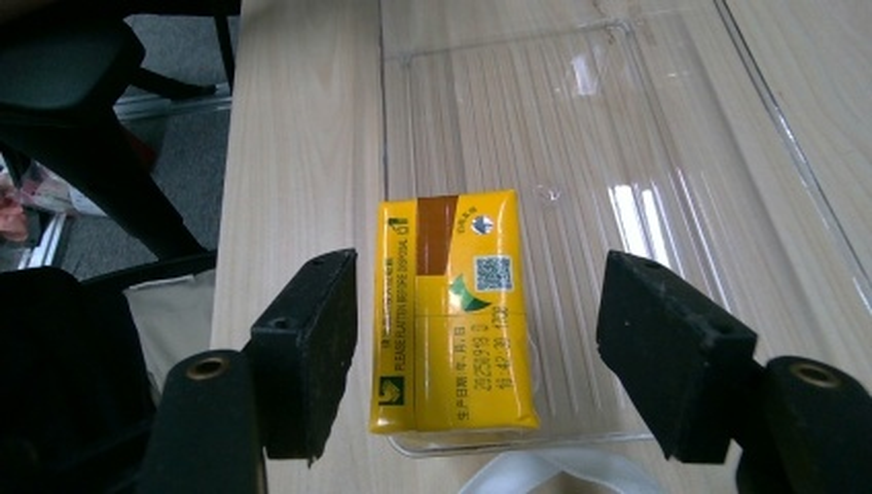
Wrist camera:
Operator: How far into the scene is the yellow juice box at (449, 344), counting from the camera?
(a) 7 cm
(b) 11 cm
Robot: b
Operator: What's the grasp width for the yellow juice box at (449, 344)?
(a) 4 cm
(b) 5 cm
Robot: a
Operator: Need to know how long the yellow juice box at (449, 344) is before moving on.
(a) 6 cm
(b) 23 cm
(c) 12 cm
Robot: a
